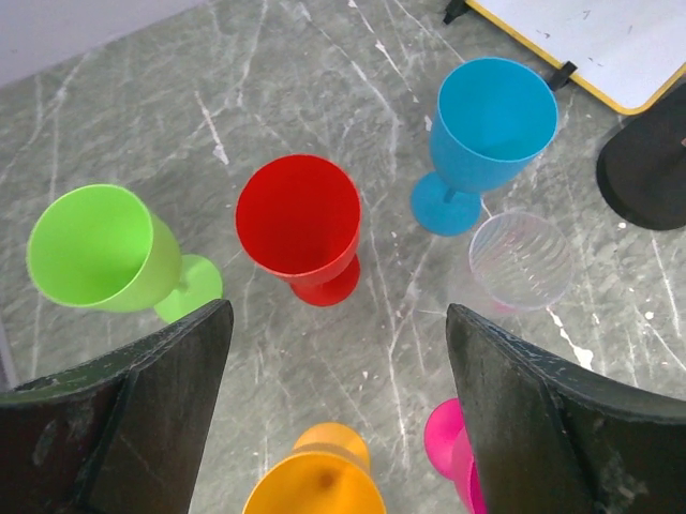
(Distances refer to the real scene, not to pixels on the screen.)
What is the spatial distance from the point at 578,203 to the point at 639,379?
0.599 ft

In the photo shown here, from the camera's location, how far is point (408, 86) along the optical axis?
1.589 feet

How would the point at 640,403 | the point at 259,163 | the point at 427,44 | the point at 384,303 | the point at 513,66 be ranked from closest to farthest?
1. the point at 640,403
2. the point at 513,66
3. the point at 384,303
4. the point at 259,163
5. the point at 427,44

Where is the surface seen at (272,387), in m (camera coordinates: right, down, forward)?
(-0.067, 0.123, 0.405)

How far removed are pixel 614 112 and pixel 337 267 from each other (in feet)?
1.312

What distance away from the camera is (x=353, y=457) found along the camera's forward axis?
0.256 metres

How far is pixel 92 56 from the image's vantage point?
19.99 inches

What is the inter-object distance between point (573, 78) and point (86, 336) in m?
0.583

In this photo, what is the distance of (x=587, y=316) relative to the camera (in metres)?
0.412

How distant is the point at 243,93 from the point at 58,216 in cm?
27.3

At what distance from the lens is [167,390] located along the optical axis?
4.08 inches

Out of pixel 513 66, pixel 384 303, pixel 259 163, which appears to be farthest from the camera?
pixel 259 163

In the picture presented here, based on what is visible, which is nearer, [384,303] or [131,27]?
[384,303]

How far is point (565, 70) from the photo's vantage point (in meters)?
0.444

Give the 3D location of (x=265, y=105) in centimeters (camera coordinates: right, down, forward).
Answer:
(-8.8, -17.8, 48.3)

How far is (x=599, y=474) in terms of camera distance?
67mm

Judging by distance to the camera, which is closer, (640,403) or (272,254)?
(640,403)

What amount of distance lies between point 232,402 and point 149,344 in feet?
1.061

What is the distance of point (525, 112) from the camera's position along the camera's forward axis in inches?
12.54

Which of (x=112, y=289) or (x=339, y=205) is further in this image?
(x=112, y=289)

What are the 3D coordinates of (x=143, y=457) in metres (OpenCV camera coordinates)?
(-0.044, 0.043, 0.091)

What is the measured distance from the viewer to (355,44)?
50.1 cm

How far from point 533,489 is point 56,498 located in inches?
3.53
